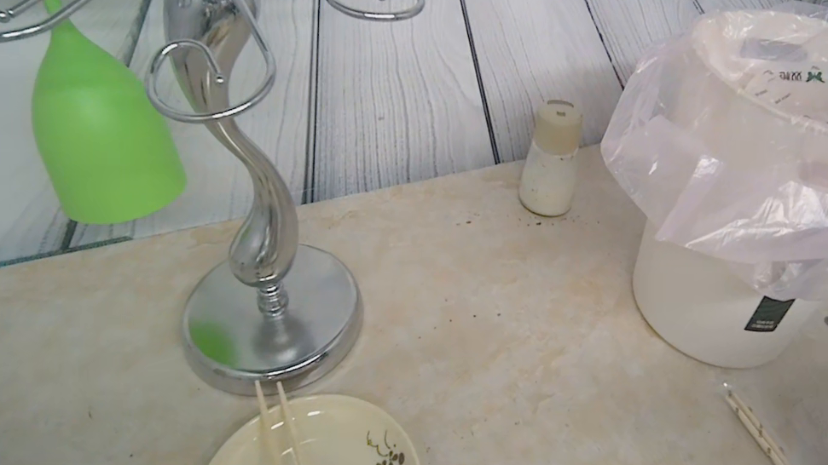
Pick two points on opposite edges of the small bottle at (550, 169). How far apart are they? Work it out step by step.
Physical size ≈ 12.0 cm
Edge pixels: (540, 216), (565, 101)
Size in the image = √((565 − 540)² + (216 − 101)²) = 118 px
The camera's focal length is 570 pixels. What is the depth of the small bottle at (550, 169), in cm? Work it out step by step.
Depth = focal length × physical size / size in the image = 570 × 12.0 / 118 = 58.0 cm
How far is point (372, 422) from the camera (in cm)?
43.4
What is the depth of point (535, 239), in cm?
60.9
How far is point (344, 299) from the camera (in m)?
0.501
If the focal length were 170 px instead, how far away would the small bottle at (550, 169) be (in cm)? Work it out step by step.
Depth = focal length × physical size / size in the image = 170 × 12.0 / 118 = 17.3 cm
